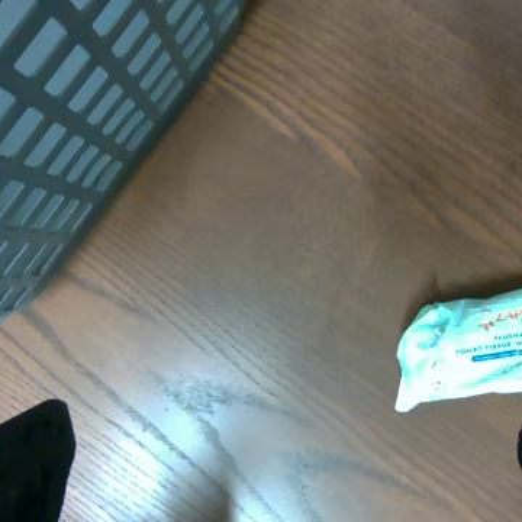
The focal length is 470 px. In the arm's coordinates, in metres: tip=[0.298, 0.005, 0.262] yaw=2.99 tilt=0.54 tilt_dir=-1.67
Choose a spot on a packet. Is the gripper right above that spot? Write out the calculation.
Packet: pixel (482, 345)
Where the gripper would land: (301, 335)
Gap right in the image: about 0.125 m
Gap up in the image: about -0.003 m
Image right, in the arm's axes = (cos(yaw), sin(yaw)) = (cos(2.99), sin(2.99)) = (-0.989, 0.151)
Image up, in the arm's axes = (-sin(yaw), cos(yaw)) = (-0.151, -0.989)
Move = gap right * image right + gap up * image up = 0.125 * (-0.989, 0.151) + (-0.003) * (-0.151, -0.989) = (-0.123, 0.022) m
New position = tip + move = (0.298, 0.005) + (-0.123, 0.022) = (0.175, 0.027) m
Length of the move = sqrt((-0.123)^2 + 0.022^2) = 0.125 m
Lined up (within 0.02 m)? 0.125 >= 0.02, so no
